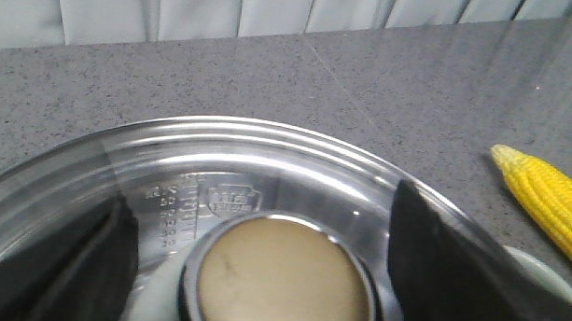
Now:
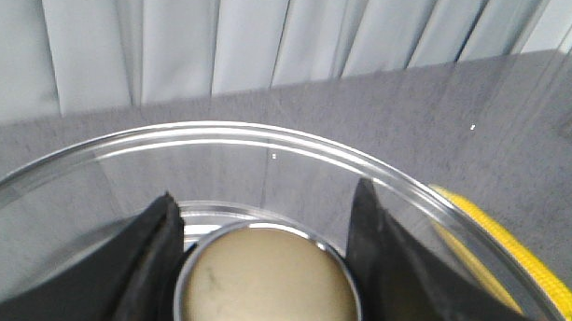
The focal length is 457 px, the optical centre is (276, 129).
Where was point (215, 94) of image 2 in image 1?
[241, 36]
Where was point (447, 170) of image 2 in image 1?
[512, 131]
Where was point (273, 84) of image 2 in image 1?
[308, 29]
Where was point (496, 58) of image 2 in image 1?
[557, 20]
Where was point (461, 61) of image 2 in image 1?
[519, 19]
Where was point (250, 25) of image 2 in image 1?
out of view
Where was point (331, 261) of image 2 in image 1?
on the gripper
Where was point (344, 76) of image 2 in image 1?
[389, 27]
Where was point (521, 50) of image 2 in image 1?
out of view
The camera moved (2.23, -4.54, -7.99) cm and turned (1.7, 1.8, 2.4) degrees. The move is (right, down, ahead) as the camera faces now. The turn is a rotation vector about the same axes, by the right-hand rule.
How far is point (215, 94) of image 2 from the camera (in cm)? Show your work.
In image 1: (241, 36)
Lens distortion: small
Without the rotation = (241, 36) rotated by (-1.7, -1.8, -2.4) degrees = (223, 52)
Disparity in y = 52 - 94 = -42 px
Pixels from centre = 52 - 129 = -77 px
Depth = (focal length · move down - pixels from centre · move ahead) / disparity = (457 · (-4.54) - (-77) · (-7.99)) / (-42) = (-2074.78 - 615.23) / (-42) = -2690.01 / (-42) = 64.0 cm
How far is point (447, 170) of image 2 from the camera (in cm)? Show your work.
In image 1: (512, 131)
Lens distortion: small
Without the rotation = (512, 131) rotated by (-1.7, -1.8, -2.4) degrees = (494, 135)
Disparity in x = 494 - 447 = 47 px
Pixels from centre = 494 - 276 = 218 px
Depth = (focal length · move right - pixels from centre · move ahead) / disparity = (457 · 2.23 - 218 · (-7.99)) / 47 = (1019.11 - (-1741.82)) / 47 = 2760.93 / 47 = 58.7 cm
